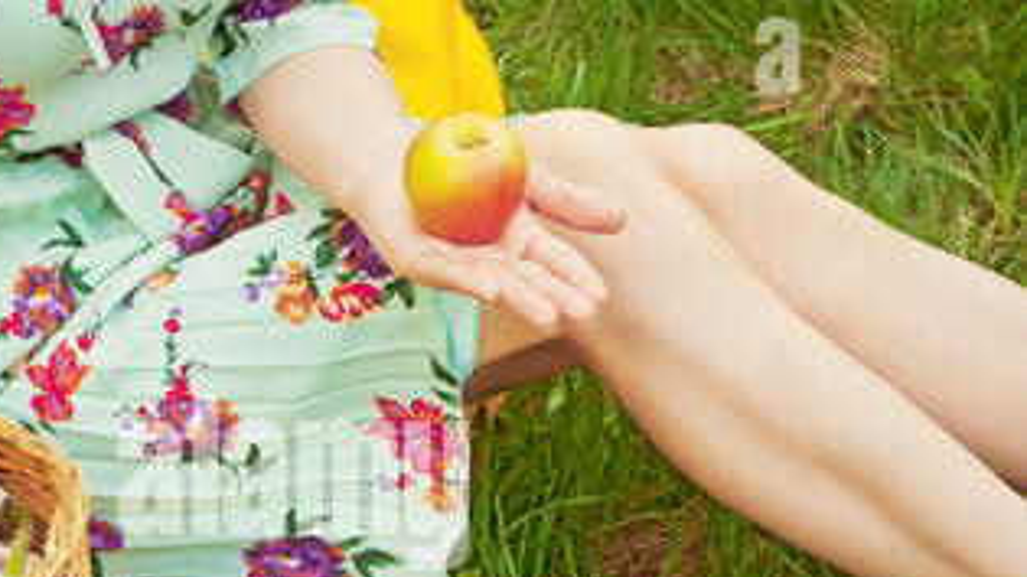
the spot at (135, 216) distance from viewpoint = 1.6 m.
estimated depth of the red apple seen at (464, 177) = 1.4 m.
distance between the spot at (135, 216) and the spot at (37, 112) = 0.1 m.
the spot at (37, 112) z-depth = 1.5 m.
camera range to the spot at (712, 148) = 1.6 m.
the spot at (490, 174) range from camera = 1.4 m.
